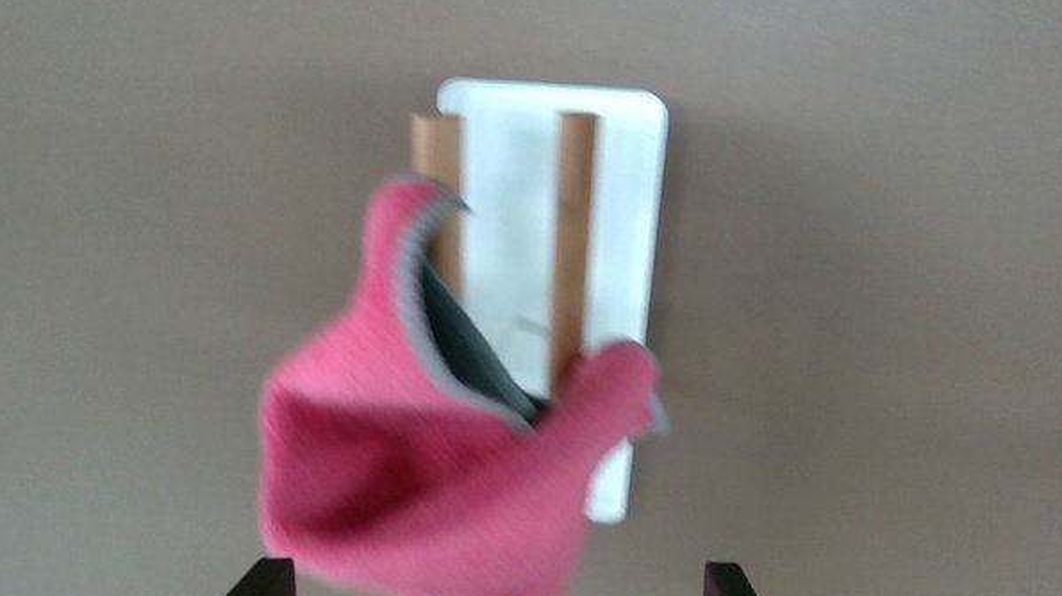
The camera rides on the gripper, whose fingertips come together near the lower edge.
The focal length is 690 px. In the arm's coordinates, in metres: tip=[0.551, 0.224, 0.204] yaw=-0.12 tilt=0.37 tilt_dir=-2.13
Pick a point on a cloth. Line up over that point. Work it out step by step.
Cloth: pixel (452, 486)
Going straight down, the gripper lands at: (550, 410)
Error right in the picture: about -0.026 m
Error up in the picture: about -0.010 m
Picture right, in the arm's axes = (cos(yaw), sin(yaw)) = (cos(-0.12), sin(-0.12)) = (0.993, -0.120)
Picture up, in the arm's axes = (-sin(yaw), cos(yaw)) = (0.120, 0.993)
Move = error right * picture right + error up * picture up = -0.026 * (0.993, -0.120) + (-0.010) * (0.120, 0.993) = (-0.027, -0.007) m
Goal = tip + move = (0.551, 0.224) + (-0.027, -0.007) = (0.524, 0.217) m
Length of the move = sqrt((-0.027)^2 + (-0.007)^2) = 0.028 m
Lined up already (within 0.02 m)? 0.028 >= 0.02, so no
